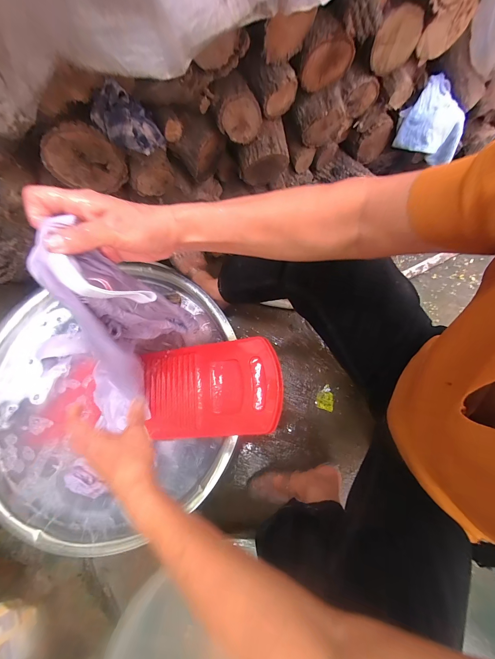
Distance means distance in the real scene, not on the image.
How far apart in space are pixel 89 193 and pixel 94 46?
167mm

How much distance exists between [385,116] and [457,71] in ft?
0.48

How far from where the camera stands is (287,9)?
0.36 meters

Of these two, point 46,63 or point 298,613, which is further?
point 46,63

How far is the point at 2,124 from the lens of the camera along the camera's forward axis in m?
0.35

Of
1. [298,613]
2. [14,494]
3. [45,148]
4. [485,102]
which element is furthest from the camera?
[485,102]

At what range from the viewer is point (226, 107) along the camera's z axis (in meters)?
0.55

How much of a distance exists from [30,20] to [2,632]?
99.9cm

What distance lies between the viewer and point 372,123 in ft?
2.24

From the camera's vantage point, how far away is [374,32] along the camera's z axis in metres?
0.47

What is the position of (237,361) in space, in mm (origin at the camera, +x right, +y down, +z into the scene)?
(-20, 74, 578)

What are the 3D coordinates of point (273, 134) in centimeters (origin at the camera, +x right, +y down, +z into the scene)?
(6.0, -41.8, 62.4)

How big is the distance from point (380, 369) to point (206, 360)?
13.98 inches

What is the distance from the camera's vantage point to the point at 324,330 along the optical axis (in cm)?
52.4

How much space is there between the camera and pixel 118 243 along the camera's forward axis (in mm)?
272

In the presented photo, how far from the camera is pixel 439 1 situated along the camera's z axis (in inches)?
18.45

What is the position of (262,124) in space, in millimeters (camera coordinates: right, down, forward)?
(34, -424, 604)

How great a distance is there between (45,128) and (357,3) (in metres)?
0.55

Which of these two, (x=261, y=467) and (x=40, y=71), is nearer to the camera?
(x=40, y=71)

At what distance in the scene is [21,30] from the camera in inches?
11.87

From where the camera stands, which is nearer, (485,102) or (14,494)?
(14,494)

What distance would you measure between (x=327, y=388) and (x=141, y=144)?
2.223ft

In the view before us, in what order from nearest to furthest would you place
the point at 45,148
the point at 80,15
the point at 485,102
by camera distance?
the point at 80,15 → the point at 45,148 → the point at 485,102
